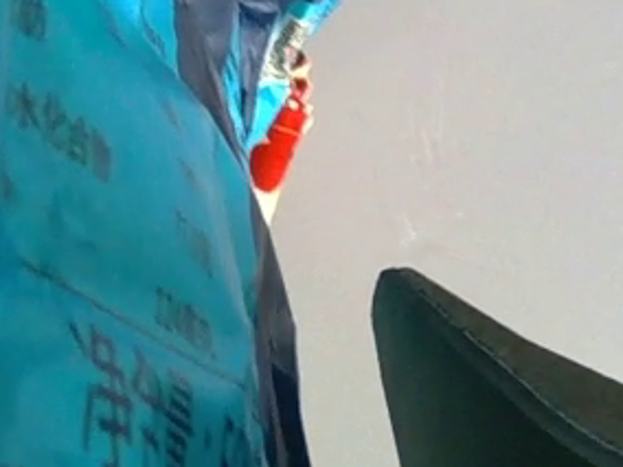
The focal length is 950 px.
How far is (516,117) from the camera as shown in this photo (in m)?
0.772

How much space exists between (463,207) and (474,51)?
12.5 centimetres

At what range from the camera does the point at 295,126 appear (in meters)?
0.547

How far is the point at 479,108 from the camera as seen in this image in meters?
0.771

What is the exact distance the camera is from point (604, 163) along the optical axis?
0.777 meters

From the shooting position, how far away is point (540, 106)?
0.768 meters

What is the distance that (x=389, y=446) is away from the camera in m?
0.846

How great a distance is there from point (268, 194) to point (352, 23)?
25.8 cm

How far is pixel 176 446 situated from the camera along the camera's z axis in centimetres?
7.5

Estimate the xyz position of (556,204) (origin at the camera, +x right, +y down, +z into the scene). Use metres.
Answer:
(0.190, -0.024, 0.787)

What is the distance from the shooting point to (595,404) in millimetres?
96

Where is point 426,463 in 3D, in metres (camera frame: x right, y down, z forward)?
(0.014, 0.029, 0.128)

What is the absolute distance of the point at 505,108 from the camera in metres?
0.770

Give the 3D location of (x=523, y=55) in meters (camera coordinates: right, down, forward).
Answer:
(0.162, -0.140, 0.760)
